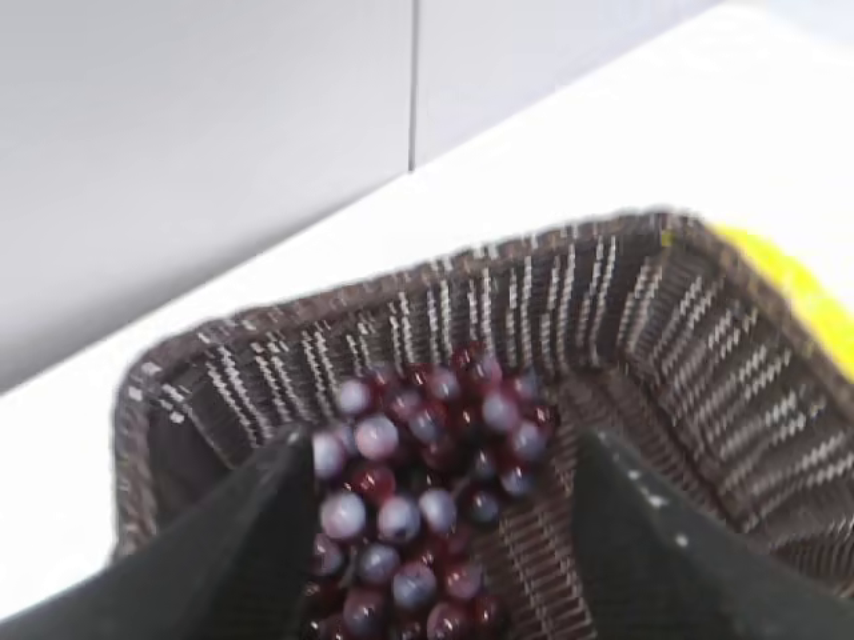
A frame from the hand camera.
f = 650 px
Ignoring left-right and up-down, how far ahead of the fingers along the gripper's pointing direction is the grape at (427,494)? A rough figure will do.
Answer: Still 0.18 m.
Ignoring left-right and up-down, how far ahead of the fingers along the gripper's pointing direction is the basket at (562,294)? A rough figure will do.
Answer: Still 0.24 m.
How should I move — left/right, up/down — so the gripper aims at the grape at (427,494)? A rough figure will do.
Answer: Jog 0.00 m to the left and 0.14 m down.
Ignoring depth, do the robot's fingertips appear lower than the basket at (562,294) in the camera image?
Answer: Yep.
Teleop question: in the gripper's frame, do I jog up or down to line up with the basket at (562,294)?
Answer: To aim directly at the basket at (562,294), the end effector must shift, in its own frame, down.
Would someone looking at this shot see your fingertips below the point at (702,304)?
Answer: Yep.
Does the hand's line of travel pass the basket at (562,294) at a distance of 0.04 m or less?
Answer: nope
